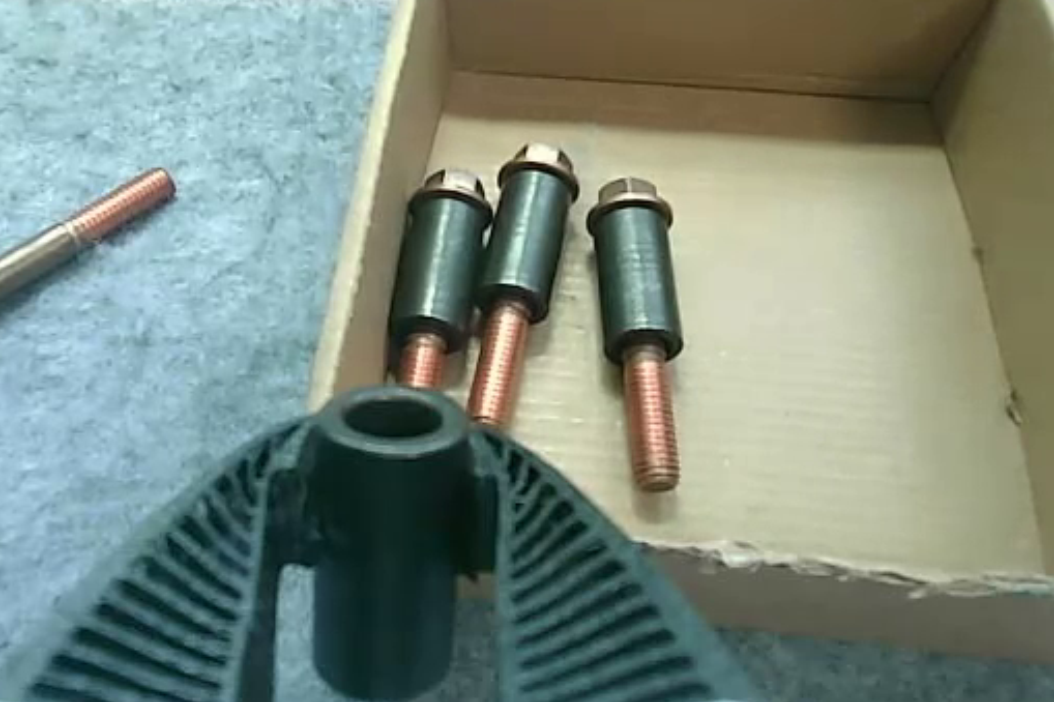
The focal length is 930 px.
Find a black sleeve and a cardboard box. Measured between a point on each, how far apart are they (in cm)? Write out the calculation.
Black sleeve: pixel (382, 568), depth: about 11.5 cm
Cardboard box: pixel (373, 143), depth: about 19.2 cm
Offset in the image plane: about 6.3 cm
Depth offset = 19.2 - 11.5 = 7.7 cm
Straight-line distance = sqrt(offset in the image plane^2 + depth offset^2) = sqrt(6.3^2 + 7.7^2) = 9.9 cm
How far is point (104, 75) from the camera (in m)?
0.28
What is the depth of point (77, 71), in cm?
27.9
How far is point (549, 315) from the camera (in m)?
0.23
